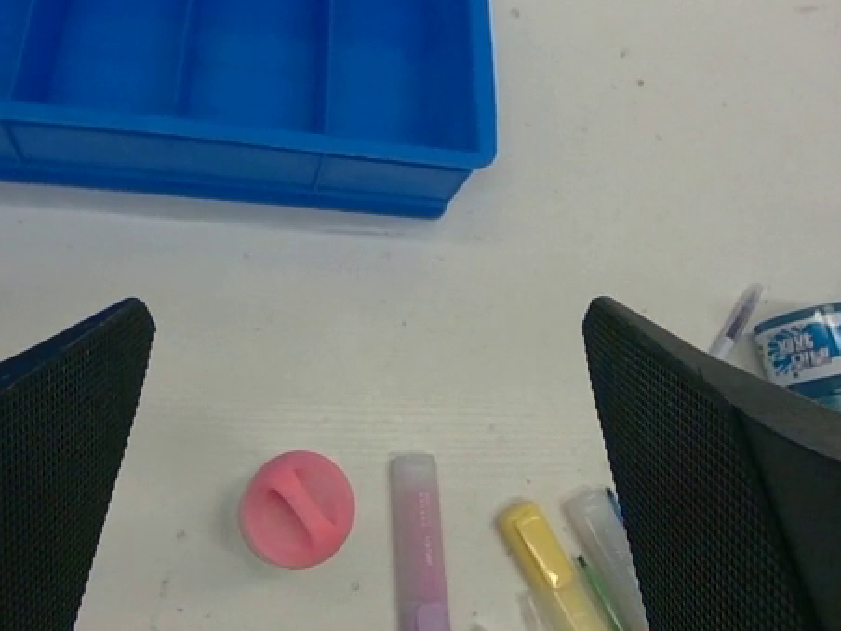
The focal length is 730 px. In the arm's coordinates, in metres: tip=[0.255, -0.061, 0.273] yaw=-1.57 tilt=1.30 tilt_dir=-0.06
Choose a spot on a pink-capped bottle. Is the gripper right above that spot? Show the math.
Pink-capped bottle: at (298, 509)
Going straight down, the gripper lands at: (297, 453)
Error right in the picture ≈ 0.001 m
Error up in the picture ≈ -0.020 m
Picture right, in the arm's axes = (cos(yaw), sin(yaw)) = (cos(-1.57), sin(-1.57)) = (0.001, -1.000)
Picture up, in the arm's axes = (-sin(yaw), cos(yaw)) = (1.000, 0.001)
Move = error right × picture right + error up × picture up = 0.001 × (0.001, -1.000) + (-0.020) × (1.000, 0.001) = (-0.020, -0.001) m
Goal = tip + move = (0.255, -0.061) + (-0.020, -0.001) = (0.235, -0.062) m
Length of the move = √((-0.020)² + (-0.001)²) = 0.02002 m
Lined up (within 0.02 m)? 0.02002 ≥ 0.02, so no
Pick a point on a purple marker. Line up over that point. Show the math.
Purple marker: at (423, 568)
Going straight down, the gripper lands at: (297, 453)
Error right in the picture ≈ 0.077 m
Error up in the picture ≈ -0.038 m
Picture right, in the arm's axes = (cos(yaw), sin(yaw)) = (cos(-1.57), sin(-1.57)) = (0.001, -1.000)
Picture up, in the arm's axes = (-sin(yaw), cos(yaw)) = (1.000, 0.001)
Move = error right × picture right + error up × picture up = 0.077 × (0.001, -1.000) + (-0.038) × (1.000, 0.001) = (-0.038, -0.077) m
Goal = tip + move = (0.255, -0.061) + (-0.038, -0.077) = (0.217, -0.138) m
Length of the move = √((-0.038)² + (-0.077)²) = 0.086 m
Lined up before the move (within 0.02 m)? 0.086 ≥ 0.02, so no
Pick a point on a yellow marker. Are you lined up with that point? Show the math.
Yellow marker: at (555, 579)
Going straight down, the gripper lands at: (297, 453)
Error right in the picture ≈ 0.148 m
Error up in the picture ≈ -0.044 m
Picture right, in the arm's axes = (cos(yaw), sin(yaw)) = (cos(-1.57), sin(-1.57)) = (0.001, -1.000)
Picture up, in the arm's axes = (-sin(yaw), cos(yaw)) = (1.000, 0.001)
Move = error right × picture right + error up × picture up = 0.148 × (0.001, -1.000) + (-0.044) × (1.000, 0.001) = (-0.044, -0.148) m
Goal = tip + move = (0.255, -0.061) + (-0.044, -0.148) = (0.211, -0.209) m
Length of the move = √((-0.044)² + (-0.148)²) = 0.154 m
Lined up (within 0.02 m)? 0.154 ≥ 0.02, so no
